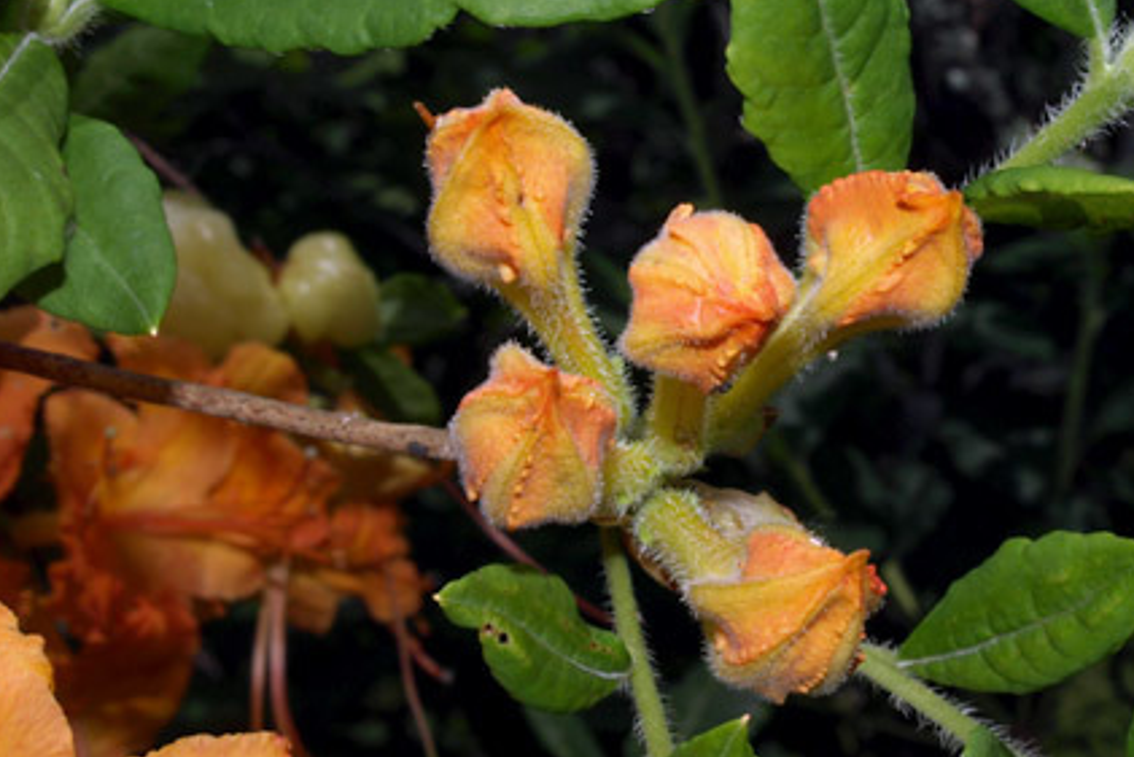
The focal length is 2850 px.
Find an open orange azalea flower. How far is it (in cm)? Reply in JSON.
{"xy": [187, 478], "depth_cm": 29.6}
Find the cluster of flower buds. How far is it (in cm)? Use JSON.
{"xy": [693, 365], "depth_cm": 21.2}
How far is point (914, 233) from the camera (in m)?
0.209
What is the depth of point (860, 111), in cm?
22.0
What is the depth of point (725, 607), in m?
0.214
